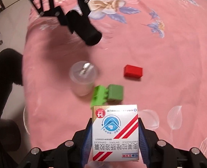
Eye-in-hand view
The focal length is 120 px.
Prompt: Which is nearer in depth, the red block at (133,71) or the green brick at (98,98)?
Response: The green brick

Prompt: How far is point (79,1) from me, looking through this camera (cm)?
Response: Approx. 17.3 cm

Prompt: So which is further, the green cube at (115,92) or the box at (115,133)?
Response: The green cube

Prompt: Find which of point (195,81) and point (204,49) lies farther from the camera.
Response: Point (204,49)

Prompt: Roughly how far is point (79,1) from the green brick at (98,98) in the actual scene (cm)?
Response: Approx. 18.5 cm

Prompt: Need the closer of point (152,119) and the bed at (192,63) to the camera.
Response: Point (152,119)

